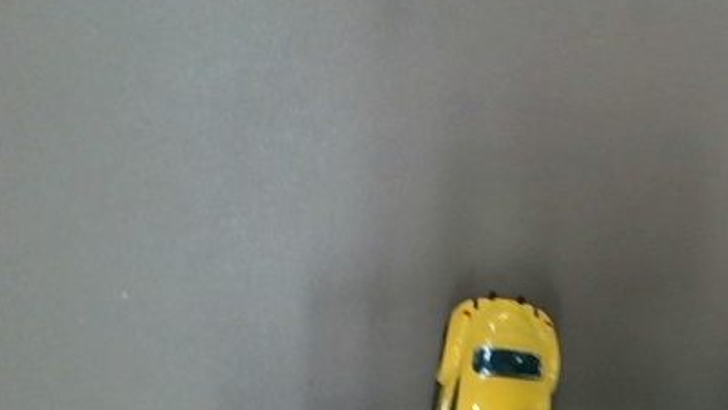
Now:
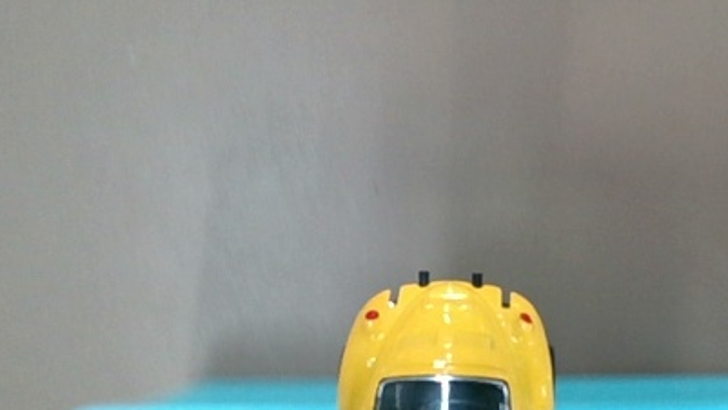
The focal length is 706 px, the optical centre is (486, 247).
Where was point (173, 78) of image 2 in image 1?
[171, 312]
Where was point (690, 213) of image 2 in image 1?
out of view
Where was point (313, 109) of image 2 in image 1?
[325, 340]
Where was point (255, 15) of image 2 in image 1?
[260, 238]
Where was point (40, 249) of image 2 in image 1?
out of view
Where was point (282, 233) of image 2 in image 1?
out of view
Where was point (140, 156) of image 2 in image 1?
[138, 398]
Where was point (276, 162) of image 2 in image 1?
[286, 398]
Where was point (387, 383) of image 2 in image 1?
moved
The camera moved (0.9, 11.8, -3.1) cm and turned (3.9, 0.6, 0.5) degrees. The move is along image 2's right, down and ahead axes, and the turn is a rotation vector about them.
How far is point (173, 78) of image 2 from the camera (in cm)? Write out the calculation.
In image 1: (171, 312)
Lens distortion: small
With the camera's turn undone = (171, 312) rotated by (-3.9, -0.6, -0.5) degrees = (160, 364)
Disparity in y = 364 − 78 = 286 px
Pixels from centre = 364 − 247 = 117 px
Depth = (focal length × move down − pixels from centre × move ahead) / disparity = (706 × 11.8 − 117 × (-3.1)) / 286 = (8330.8 − (-362.7)) / 286 = 8693.5 / 286 = 30.4 cm
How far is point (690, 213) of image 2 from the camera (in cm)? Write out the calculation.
In image 1: out of view, so can't triangulate
Estimated depth ≈ 33.7 cm
